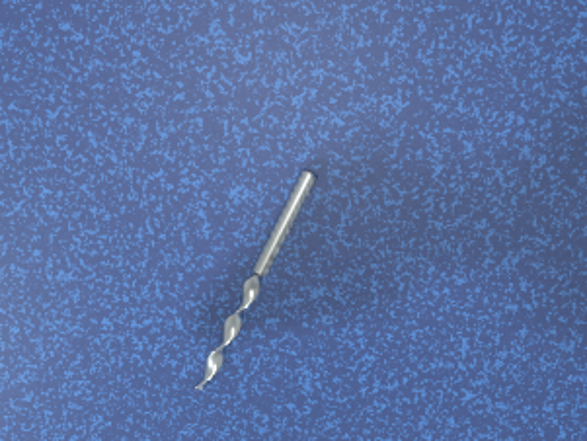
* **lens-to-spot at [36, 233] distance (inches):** 7
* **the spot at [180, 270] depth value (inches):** 7
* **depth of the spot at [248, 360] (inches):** 8
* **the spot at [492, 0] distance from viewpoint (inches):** 7
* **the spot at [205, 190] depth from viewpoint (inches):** 7
